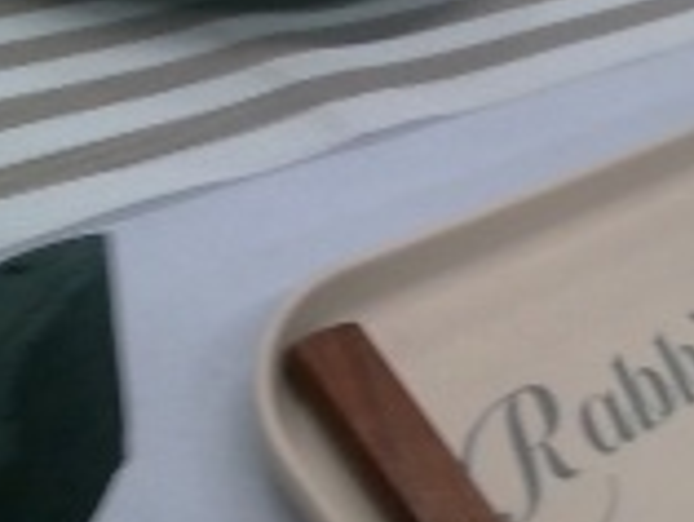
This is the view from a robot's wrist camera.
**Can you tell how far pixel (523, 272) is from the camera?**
approximately 0.210 metres

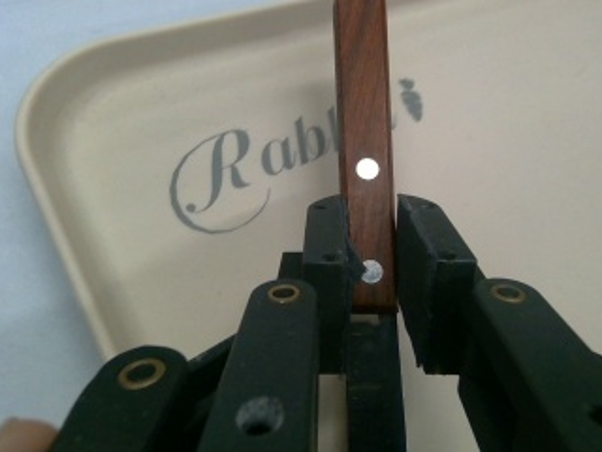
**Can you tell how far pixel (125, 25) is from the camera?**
approximately 0.148 metres

